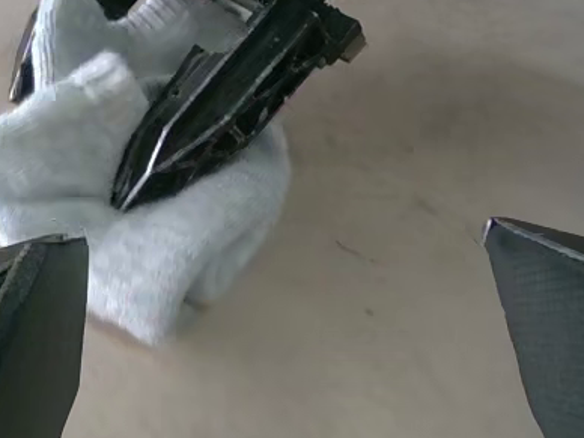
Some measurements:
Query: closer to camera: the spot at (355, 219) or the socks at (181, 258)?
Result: the socks at (181, 258)
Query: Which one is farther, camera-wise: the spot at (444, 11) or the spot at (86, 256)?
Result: the spot at (444, 11)
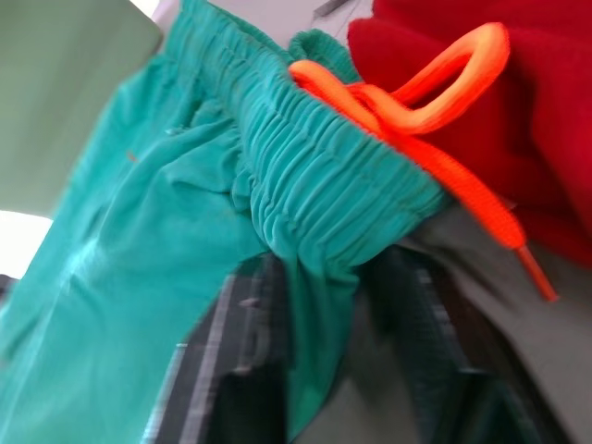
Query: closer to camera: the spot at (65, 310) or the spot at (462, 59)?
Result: the spot at (462, 59)
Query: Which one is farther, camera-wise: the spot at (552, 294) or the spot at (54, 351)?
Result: the spot at (54, 351)
